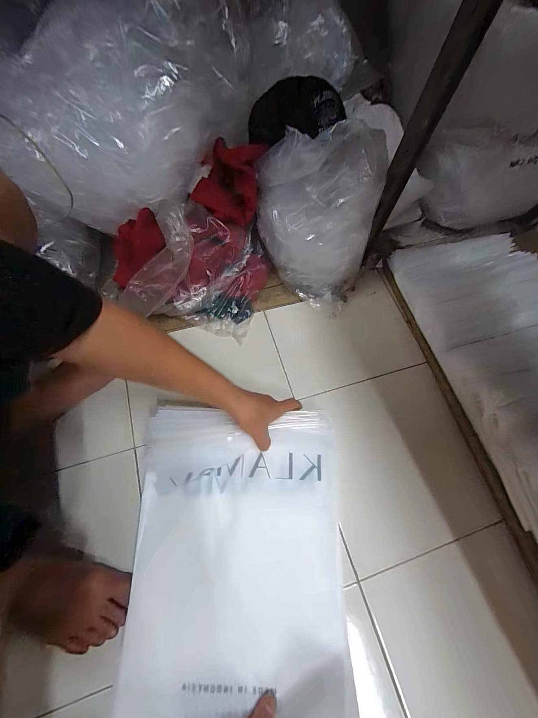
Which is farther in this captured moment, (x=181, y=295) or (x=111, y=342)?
(x=181, y=295)

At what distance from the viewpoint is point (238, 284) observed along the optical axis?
587mm

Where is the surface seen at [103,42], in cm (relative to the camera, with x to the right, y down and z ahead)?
(-23.1, -44.3, 39.2)

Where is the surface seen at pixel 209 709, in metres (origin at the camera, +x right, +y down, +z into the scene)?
(-0.075, 0.439, 0.351)

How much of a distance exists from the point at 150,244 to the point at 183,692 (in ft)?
2.276

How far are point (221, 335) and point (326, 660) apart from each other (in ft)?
1.759

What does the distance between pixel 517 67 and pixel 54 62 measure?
29.14 inches

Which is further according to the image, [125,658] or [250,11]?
[250,11]

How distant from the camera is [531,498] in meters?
0.440

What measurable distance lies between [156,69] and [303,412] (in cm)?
55.8

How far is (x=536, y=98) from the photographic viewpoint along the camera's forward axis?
52.0 cm

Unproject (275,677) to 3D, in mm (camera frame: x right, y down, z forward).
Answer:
(8, 425, 374)

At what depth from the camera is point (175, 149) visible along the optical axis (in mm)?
476

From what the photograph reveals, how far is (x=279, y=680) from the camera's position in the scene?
37.2cm

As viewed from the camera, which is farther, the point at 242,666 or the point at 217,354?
the point at 217,354

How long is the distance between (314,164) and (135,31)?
310 mm

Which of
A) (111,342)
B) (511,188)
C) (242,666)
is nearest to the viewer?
(111,342)

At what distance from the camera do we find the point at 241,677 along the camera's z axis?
1.221 feet

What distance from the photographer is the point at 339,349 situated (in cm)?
60.1

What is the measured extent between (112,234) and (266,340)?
37.8 cm

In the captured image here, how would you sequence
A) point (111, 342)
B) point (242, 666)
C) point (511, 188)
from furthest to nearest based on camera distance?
1. point (511, 188)
2. point (242, 666)
3. point (111, 342)

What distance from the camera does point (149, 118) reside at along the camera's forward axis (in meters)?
0.421

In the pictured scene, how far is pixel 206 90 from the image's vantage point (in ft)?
1.465
